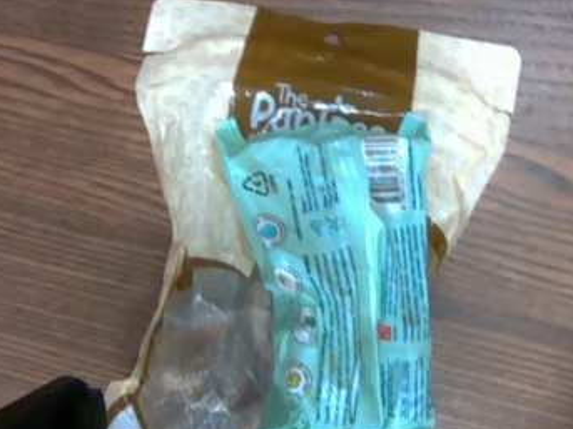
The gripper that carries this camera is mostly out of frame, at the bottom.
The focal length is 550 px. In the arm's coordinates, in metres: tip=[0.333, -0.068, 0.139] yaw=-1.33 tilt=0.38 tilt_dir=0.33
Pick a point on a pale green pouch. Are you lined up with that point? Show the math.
Pale green pouch: at (328, 186)
Where the gripper would land: (345, 299)
Gap right in the picture ≈ -0.006 m
Gap up in the picture ≈ 0.038 m
Picture right, in the arm's axes = (cos(yaw), sin(yaw)) = (cos(-1.33), sin(-1.33)) = (0.238, -0.971)
Picture up, in the arm's axes = (-sin(yaw), cos(yaw)) = (0.971, 0.238)
Move = gap right × picture right + gap up × picture up = -0.006 × (0.238, -0.971) + 0.038 × (0.971, 0.238) = (0.035, 0.015) m
New position = tip + move = (0.333, -0.068) + (0.035, 0.015) = (0.368, -0.053) m
Distance to move = √(0.035² + 0.015²) = 0.038 m
Lined up (within 0.02 m)? 0.038 ≥ 0.02, so no
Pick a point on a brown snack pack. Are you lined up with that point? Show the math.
Brown snack pack: at (254, 65)
Where the gripper would land: (345, 299)
Gap right in the picture ≈ -0.037 m
Gap up in the picture ≈ 0.083 m
Picture right, in the arm's axes = (cos(yaw), sin(yaw)) = (cos(-1.33), sin(-1.33)) = (0.238, -0.971)
Picture up, in the arm's axes = (-sin(yaw), cos(yaw)) = (0.971, 0.238)
Move = gap right × picture right + gap up × picture up = -0.037 × (0.238, -0.971) + 0.083 × (0.971, 0.238) = (0.072, 0.056) m
New position = tip + move = (0.333, -0.068) + (0.072, 0.056) = (0.405, -0.012) m
Distance to move = √(0.072² + 0.056²) = 0.091 m
Lined up (within 0.02 m)? 0.091 ≥ 0.02, so no
